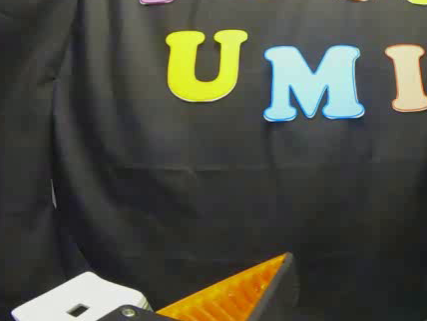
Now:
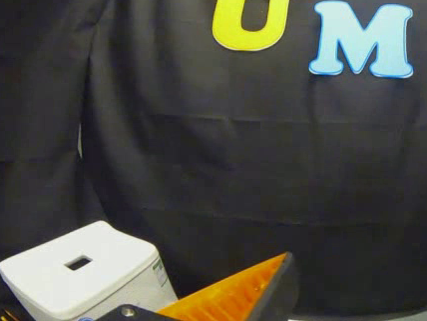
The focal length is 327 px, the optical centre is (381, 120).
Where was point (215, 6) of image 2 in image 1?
[169, 57]
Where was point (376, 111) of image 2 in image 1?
[332, 151]
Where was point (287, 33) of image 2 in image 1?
[240, 82]
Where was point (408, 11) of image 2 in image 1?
[356, 51]
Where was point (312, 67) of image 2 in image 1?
[267, 114]
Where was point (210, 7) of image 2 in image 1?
[163, 58]
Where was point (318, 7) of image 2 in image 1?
[268, 54]
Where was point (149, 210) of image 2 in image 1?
[129, 258]
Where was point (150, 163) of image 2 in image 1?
[124, 214]
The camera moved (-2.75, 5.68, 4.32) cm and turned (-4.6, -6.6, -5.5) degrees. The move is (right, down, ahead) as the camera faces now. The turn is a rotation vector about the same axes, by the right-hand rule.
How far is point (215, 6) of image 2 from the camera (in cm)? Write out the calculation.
In image 1: (169, 57)
Lens distortion: too large to triangulate
Estimated depth ≈ 106.8 cm
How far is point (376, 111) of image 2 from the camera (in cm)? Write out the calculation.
In image 1: (332, 151)
Lens distortion: too large to triangulate
Estimated depth ≈ 110.4 cm
